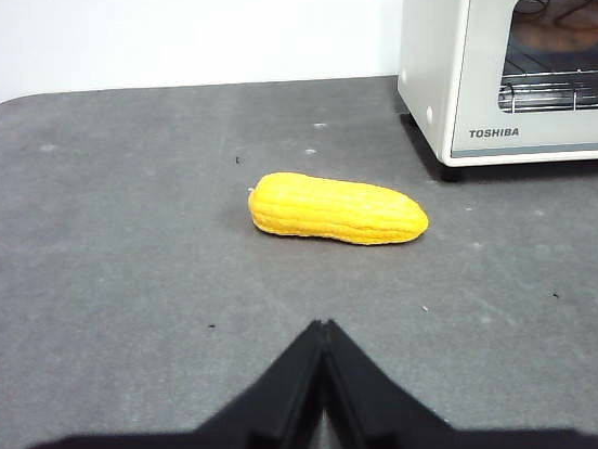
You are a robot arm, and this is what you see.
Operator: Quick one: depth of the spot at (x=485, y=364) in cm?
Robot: 26.3 centimeters
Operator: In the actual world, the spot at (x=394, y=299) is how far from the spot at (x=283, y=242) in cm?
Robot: 10.2 centimeters
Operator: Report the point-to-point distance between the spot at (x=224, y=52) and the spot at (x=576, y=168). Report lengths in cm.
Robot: 49.2 centimeters
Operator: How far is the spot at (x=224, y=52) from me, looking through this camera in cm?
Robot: 71.9 centimeters
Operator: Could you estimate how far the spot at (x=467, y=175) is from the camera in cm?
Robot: 45.2 centimeters
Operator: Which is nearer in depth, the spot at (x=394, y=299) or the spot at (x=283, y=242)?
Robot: The spot at (x=394, y=299)
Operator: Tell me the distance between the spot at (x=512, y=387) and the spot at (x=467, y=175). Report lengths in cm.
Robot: 24.5 centimeters
